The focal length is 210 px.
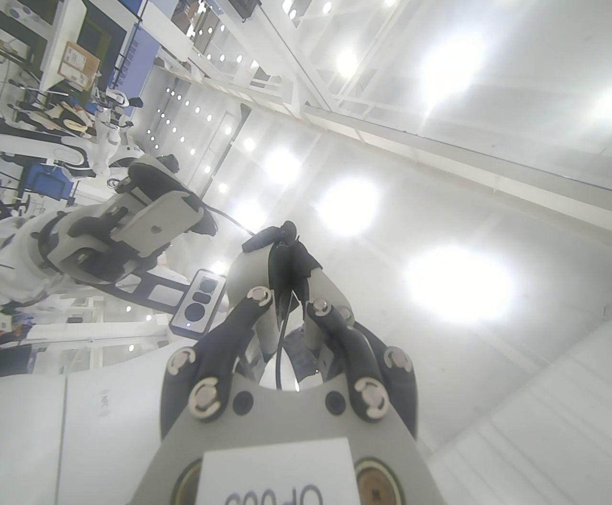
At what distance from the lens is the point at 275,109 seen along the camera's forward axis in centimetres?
550.3

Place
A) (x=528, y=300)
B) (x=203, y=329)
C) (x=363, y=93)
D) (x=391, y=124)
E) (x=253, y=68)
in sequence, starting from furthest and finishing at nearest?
(x=253, y=68)
(x=363, y=93)
(x=391, y=124)
(x=528, y=300)
(x=203, y=329)

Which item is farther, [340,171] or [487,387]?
[340,171]

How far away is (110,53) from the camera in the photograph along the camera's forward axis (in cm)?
196.7

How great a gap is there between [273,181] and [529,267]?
4.640 m

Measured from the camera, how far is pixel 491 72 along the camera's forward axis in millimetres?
2892

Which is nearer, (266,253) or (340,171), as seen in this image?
(266,253)

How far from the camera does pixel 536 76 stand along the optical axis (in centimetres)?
259.9

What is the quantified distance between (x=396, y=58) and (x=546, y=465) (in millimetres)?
6176

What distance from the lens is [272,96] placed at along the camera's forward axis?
17.053 feet

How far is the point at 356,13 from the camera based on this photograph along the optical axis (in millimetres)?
4345

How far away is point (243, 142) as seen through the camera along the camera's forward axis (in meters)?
5.930

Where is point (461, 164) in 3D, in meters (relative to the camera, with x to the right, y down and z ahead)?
(2.309, -1.188, 2.945)

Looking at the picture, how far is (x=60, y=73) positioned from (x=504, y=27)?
192.77 inches

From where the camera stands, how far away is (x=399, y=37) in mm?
3786

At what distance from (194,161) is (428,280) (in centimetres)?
686.5

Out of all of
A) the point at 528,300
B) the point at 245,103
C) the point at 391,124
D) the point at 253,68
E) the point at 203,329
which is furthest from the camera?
the point at 245,103

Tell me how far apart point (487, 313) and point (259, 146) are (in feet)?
18.715

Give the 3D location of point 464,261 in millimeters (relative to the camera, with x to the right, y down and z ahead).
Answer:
(2415, 155, 3028)

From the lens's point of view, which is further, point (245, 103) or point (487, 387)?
point (245, 103)

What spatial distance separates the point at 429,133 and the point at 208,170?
559.0 cm

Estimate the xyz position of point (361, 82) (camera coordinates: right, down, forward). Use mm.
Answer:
(1346, -3361, 4262)

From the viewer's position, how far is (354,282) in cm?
389.7
